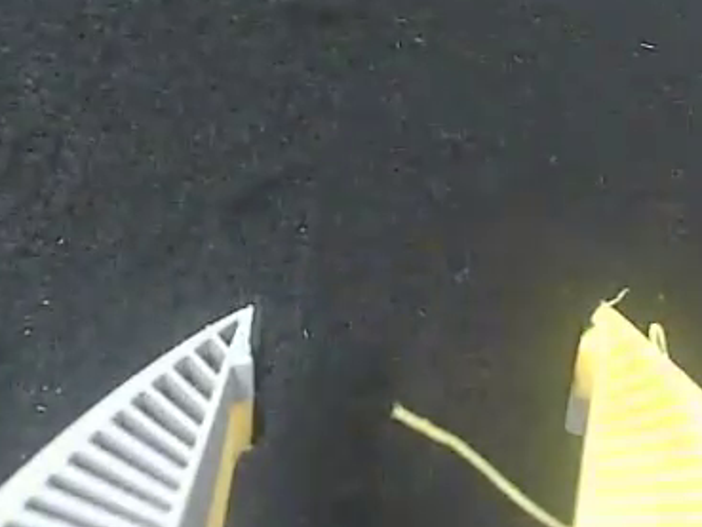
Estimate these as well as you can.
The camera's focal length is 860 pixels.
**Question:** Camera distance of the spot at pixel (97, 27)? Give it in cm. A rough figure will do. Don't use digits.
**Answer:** Twenty centimetres.

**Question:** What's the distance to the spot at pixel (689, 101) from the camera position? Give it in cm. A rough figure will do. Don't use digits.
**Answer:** Twenty-four centimetres.

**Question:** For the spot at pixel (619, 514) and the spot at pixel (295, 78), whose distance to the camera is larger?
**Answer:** The spot at pixel (295, 78).

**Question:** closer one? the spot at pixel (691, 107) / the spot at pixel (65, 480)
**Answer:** The spot at pixel (65, 480).

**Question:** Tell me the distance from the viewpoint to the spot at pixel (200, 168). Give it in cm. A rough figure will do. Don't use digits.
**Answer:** Nineteen centimetres.

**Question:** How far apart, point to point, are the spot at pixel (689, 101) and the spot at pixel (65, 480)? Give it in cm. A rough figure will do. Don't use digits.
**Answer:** Twenty centimetres.

